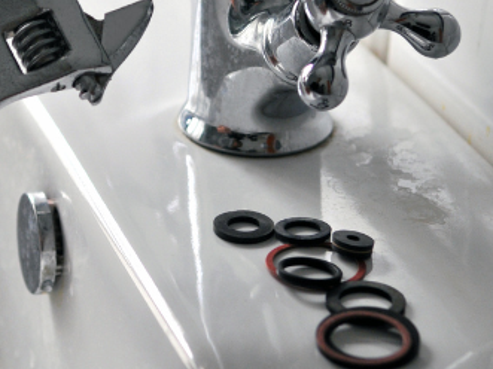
Tell me the depth offset from the adjustable wrench at column 35, row 40 to the surface at column 371, row 60. Measure in centimeters.
13.6 cm
Based on this photo, what's the distance between the rubber washer at column 326, row 246 and the adjustable wrench at column 35, row 40, in centimeters?
10.8 cm
Along the viewing direction, how far away is the rubber washer at column 326, row 246, in centimeters?
48.4 cm
